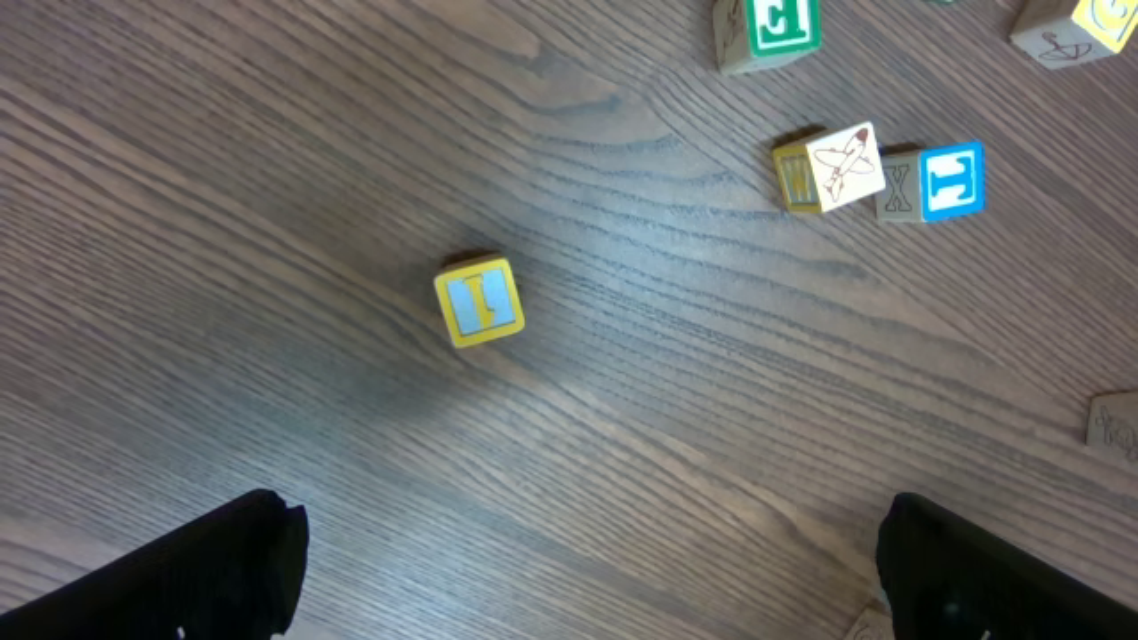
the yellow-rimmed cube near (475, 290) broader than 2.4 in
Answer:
no
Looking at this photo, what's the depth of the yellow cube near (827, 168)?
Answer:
around 9.3 in
